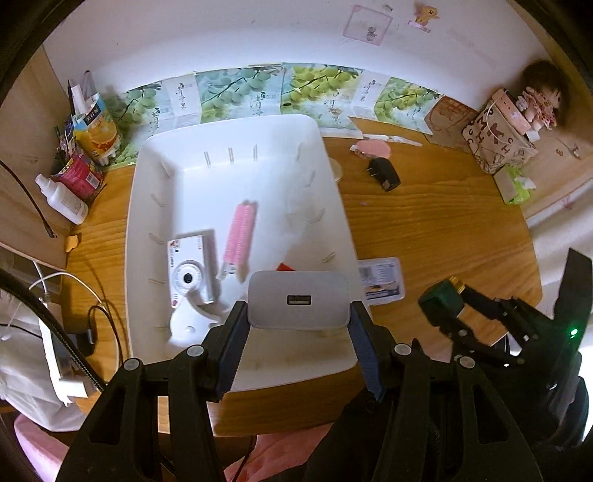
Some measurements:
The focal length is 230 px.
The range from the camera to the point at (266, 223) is 12 in.
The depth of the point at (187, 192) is 12 in.
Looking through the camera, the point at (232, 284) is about 11 in away.
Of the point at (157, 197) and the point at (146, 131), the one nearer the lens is the point at (157, 197).
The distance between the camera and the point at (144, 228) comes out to 9 in.
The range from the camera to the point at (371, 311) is 12 in.
